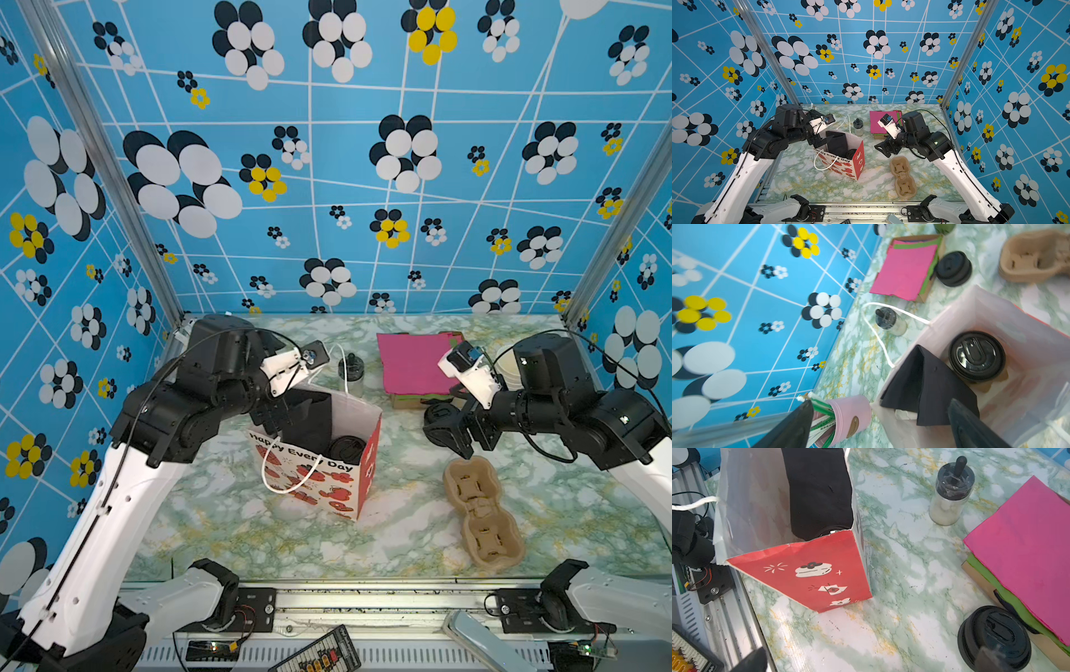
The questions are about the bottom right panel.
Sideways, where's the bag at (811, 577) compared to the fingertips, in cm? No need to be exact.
Left 6 centimetres
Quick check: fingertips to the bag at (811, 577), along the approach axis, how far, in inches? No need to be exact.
6 inches
